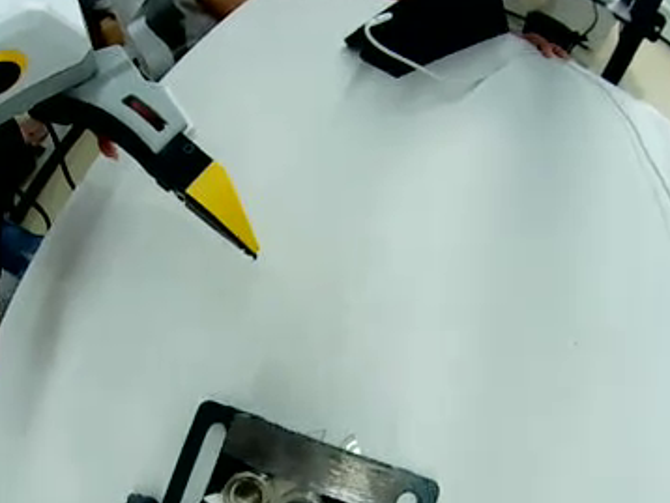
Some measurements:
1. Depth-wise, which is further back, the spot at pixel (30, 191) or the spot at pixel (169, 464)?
The spot at pixel (30, 191)
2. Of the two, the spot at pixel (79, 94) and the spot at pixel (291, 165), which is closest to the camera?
The spot at pixel (79, 94)
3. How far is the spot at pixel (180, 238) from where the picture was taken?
251 mm
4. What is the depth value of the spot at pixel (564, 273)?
250 mm
